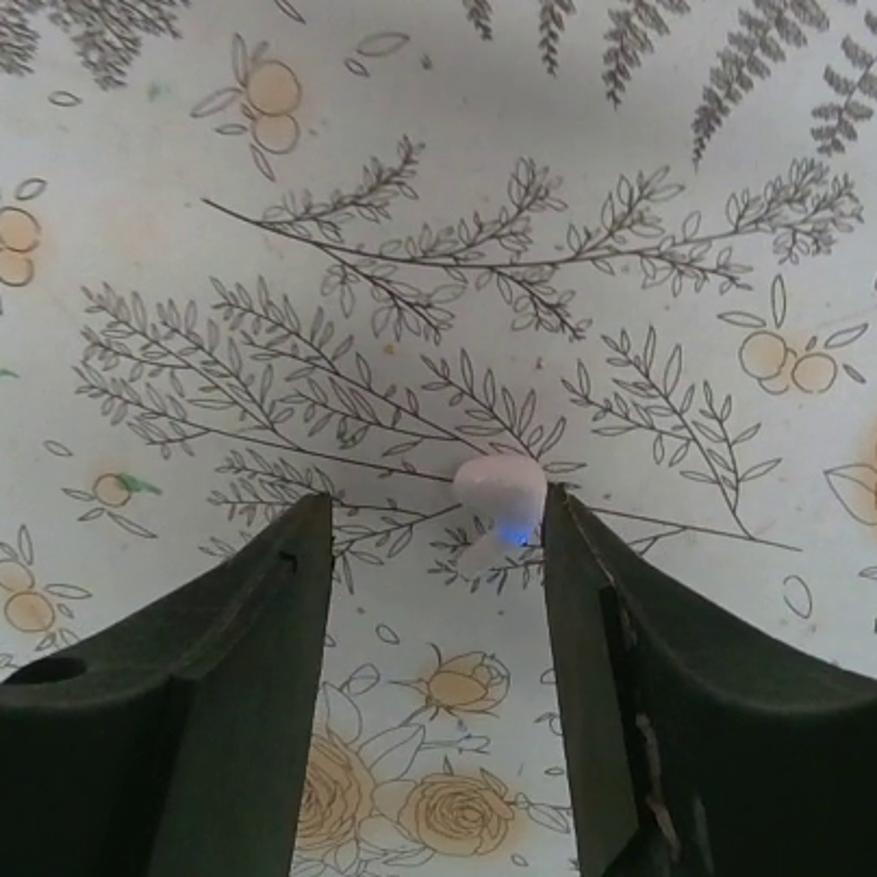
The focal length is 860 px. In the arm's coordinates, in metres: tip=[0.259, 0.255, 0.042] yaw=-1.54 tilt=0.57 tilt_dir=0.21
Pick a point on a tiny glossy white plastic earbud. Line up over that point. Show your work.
Tiny glossy white plastic earbud: at (500, 487)
Going straight down, the gripper lands at: (456, 452)
Gap right in the picture ≈ 0.009 m
Gap up in the picture ≈ -0.007 m
Picture right, in the arm's axes = (cos(yaw), sin(yaw)) = (cos(-1.54), sin(-1.54)) = (0.031, -1.000)
Picture up, in the arm's axes = (-sin(yaw), cos(yaw)) = (1.000, 0.031)
Move = gap right × picture right + gap up × picture up = 0.009 × (0.031, -1.000) + (-0.007) × (1.000, 0.031) = (-0.007, -0.009) m
Goal = tip + move = (0.259, 0.255) + (-0.007, -0.009) = (0.252, 0.246) m
Distance to move = √((-0.007)² + (-0.009)²) = 0.011 m
Lined up before the move (within 0.02 m)? 0.011 < 0.02, so yes
